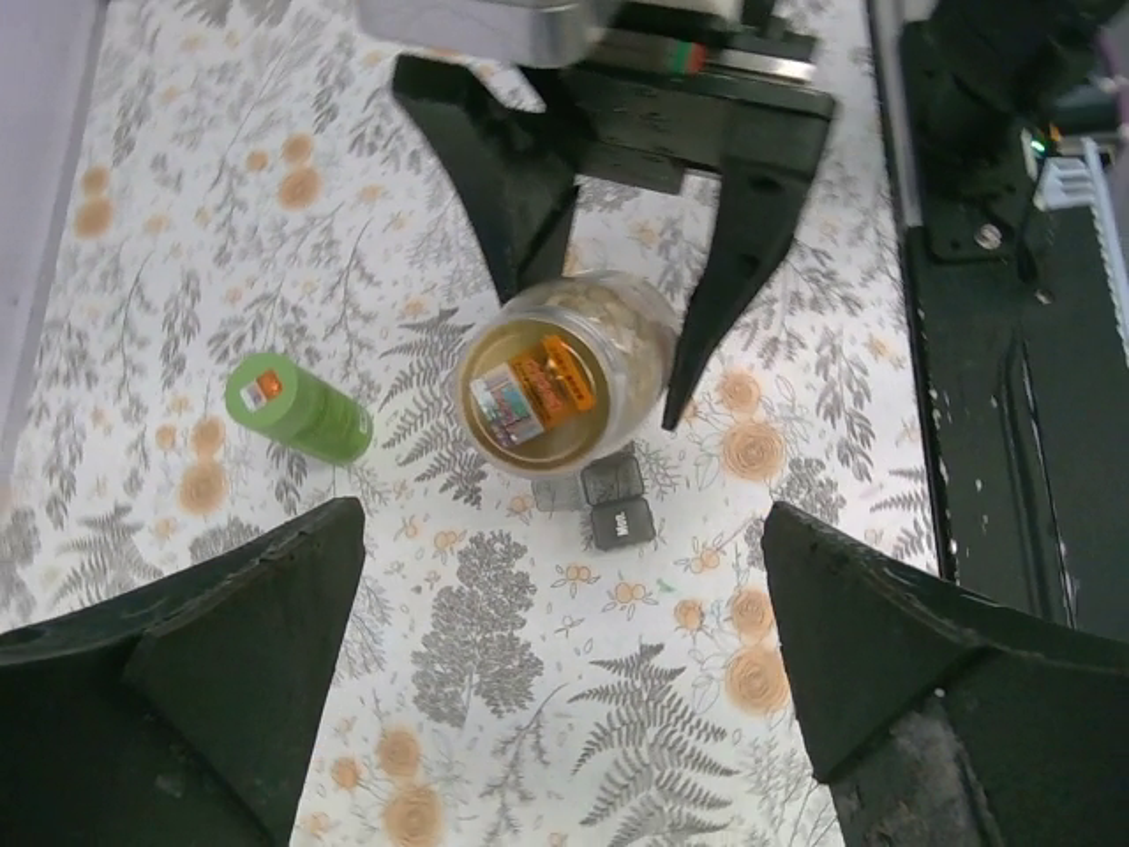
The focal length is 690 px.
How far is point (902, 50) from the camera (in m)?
0.510
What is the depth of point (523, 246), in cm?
21.4
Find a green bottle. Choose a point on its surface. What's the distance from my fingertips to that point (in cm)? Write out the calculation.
Where the fingertips would meet: at (558, 519), depth ≈ 14.9 cm
Green bottle: at (276, 397), depth ≈ 41.5 cm
Ahead = object depth - fingertip depth = 41.5 - 14.9 = 26.6 cm
Right of the fingertips ≈ -17.4 cm
Down from the fingertips ≈ -3.9 cm
Distance = sqrt(ahead^2 + right^2 + down^2) = sqrt(26.6^2 + (-17.4)^2 + (-3.9)^2) = 32.0 cm
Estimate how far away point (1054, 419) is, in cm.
43.3
